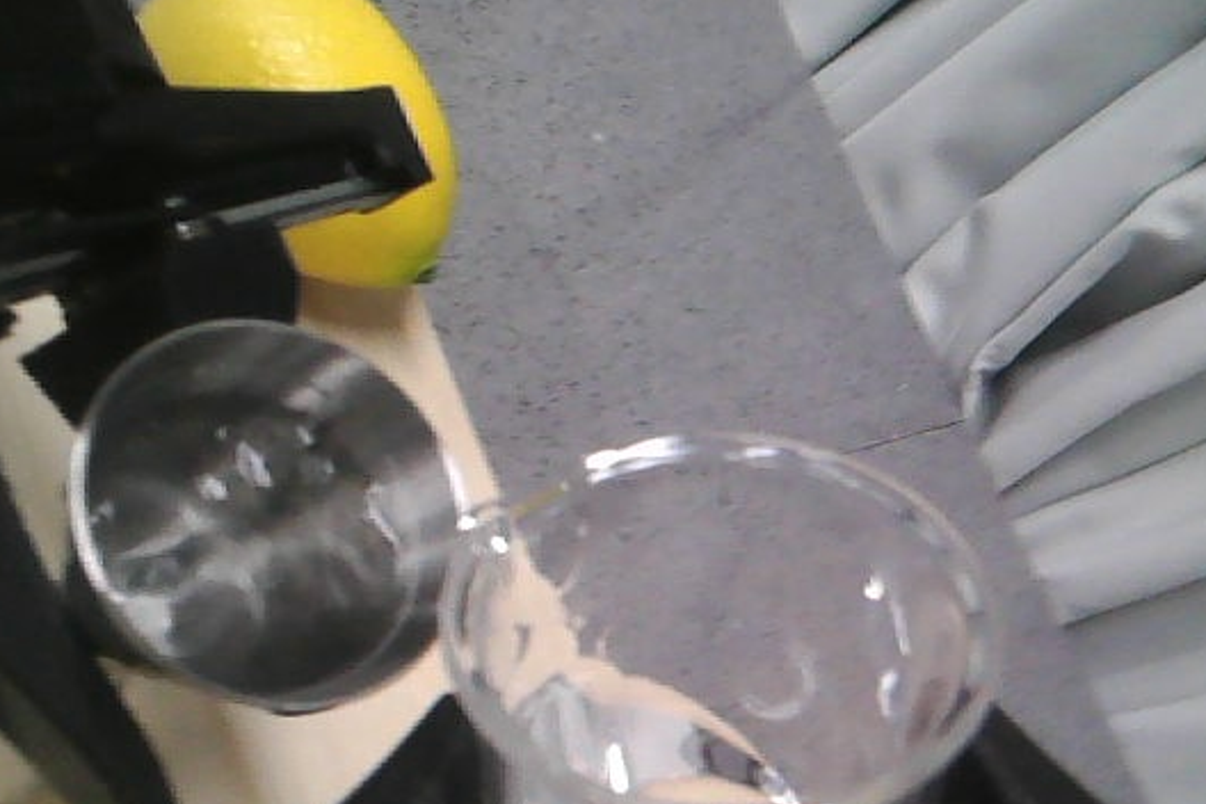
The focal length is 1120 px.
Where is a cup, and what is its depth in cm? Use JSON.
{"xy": [722, 645], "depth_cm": 13.2}
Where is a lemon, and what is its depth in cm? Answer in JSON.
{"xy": [240, 21], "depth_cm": 25.2}
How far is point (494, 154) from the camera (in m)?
0.40
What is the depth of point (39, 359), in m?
0.17
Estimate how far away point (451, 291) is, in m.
0.36
